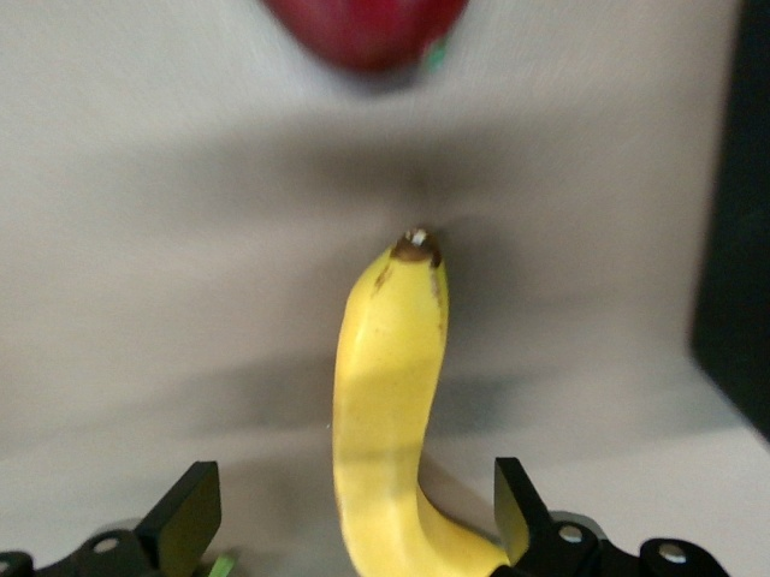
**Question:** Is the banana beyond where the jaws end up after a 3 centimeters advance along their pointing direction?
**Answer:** no

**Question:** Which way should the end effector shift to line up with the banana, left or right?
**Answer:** Right.

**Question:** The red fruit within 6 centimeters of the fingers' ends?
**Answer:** no

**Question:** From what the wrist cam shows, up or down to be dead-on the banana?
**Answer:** It has to go down to point at the banana.

